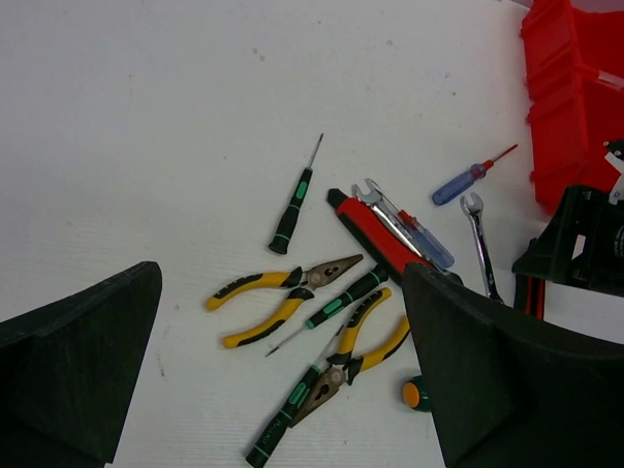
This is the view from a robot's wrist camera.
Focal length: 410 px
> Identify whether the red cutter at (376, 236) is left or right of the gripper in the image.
right
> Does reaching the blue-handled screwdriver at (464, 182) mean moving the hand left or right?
right
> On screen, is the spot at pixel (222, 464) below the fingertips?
yes
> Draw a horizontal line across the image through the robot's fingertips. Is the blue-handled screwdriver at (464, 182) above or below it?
above
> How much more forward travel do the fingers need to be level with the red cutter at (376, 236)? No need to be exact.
approx. 17 centimeters
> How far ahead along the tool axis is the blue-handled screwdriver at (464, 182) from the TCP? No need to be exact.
approx. 26 centimeters
